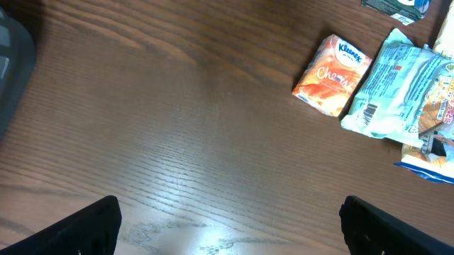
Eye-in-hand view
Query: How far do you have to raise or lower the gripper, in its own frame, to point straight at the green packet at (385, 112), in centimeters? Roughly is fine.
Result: The up/down offset of the green packet at (385, 112) from the tool axis, in the gripper's frame, is 2 cm down.
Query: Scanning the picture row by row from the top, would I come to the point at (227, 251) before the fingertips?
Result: No.
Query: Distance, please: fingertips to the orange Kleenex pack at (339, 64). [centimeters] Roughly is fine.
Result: Distance is 21 cm.
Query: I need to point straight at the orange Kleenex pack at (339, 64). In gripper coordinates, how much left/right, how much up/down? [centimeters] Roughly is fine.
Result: It's 12 cm to the right and 3 cm up in the gripper's frame.
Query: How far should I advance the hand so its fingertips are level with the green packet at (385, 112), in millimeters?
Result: It's 156 mm.
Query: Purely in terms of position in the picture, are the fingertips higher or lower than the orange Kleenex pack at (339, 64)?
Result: The fingertips are lower in the picture.
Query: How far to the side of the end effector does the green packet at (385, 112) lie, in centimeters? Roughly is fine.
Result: Close to 17 cm to the right.
